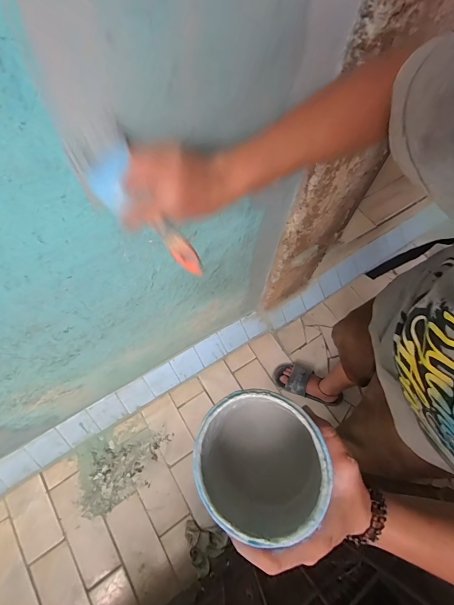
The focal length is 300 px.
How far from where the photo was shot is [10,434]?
36.12 inches

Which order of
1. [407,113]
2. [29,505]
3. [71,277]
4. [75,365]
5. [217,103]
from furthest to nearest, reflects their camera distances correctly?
[29,505], [75,365], [71,277], [217,103], [407,113]

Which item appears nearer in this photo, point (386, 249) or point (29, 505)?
point (29, 505)

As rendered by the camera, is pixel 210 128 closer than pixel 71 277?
Yes

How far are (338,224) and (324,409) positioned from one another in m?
0.720

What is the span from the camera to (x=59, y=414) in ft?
3.289

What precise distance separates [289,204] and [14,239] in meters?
0.589

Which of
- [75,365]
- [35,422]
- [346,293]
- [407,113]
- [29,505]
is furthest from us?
[346,293]

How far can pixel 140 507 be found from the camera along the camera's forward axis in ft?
3.421

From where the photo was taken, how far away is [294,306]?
4.424ft

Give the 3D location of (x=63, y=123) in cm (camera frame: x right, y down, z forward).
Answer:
(-16.8, -18.4, 31.0)

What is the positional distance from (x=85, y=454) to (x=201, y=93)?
1196mm

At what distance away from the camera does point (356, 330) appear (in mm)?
783

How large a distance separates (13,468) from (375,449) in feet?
3.749

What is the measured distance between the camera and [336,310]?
1.399m

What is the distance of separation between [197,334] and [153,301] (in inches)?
16.71

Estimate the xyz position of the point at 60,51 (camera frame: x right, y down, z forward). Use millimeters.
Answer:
(-148, -223, 268)

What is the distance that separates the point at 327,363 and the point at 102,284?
1.024 meters

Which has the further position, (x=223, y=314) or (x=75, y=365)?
(x=223, y=314)

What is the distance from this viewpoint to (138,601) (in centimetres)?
94.7

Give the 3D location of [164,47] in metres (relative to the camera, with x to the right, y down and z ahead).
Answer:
(-0.065, -0.263, 0.311)

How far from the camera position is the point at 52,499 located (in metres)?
1.049

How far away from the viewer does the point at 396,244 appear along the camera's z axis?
4.819 ft
